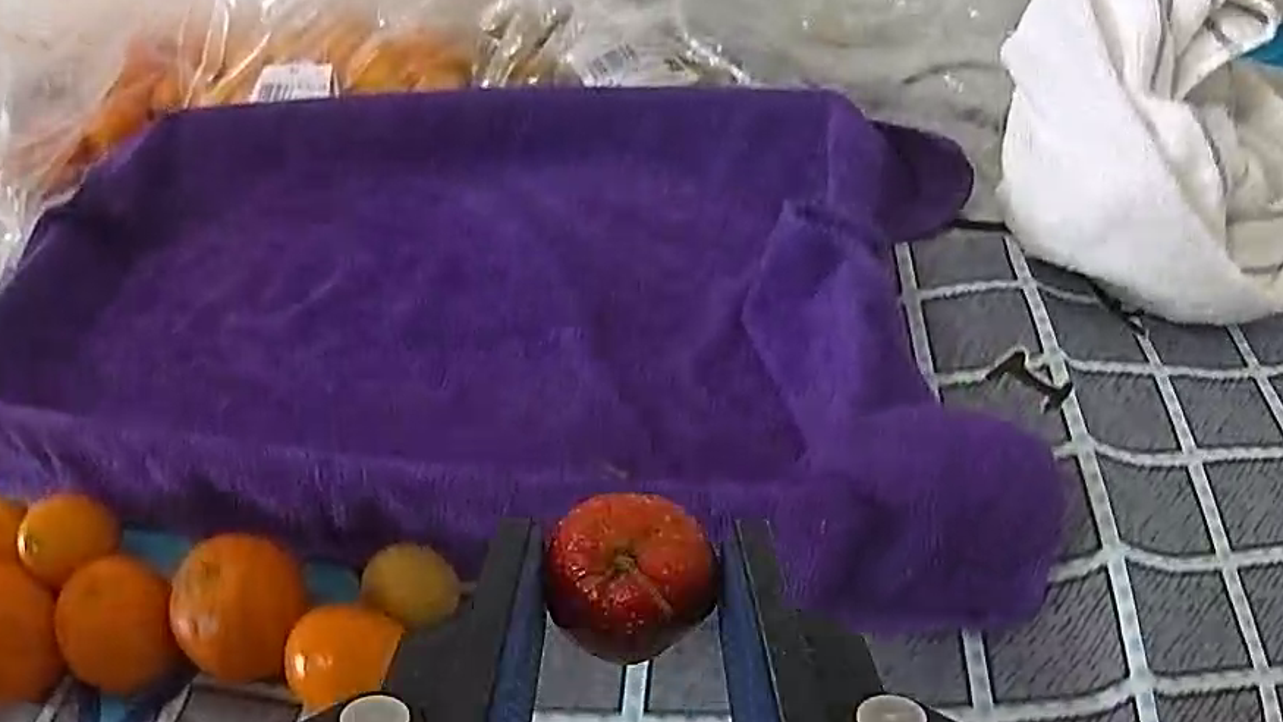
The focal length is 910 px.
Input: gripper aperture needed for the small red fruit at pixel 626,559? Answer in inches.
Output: 0.8 inches
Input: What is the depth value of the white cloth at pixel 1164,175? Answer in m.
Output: 0.254 metres
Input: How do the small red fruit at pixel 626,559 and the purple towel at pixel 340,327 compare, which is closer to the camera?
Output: the small red fruit
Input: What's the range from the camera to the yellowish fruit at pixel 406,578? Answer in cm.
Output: 22.1 centimetres
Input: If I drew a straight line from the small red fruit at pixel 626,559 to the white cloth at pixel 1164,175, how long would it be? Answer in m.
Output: 0.237 metres
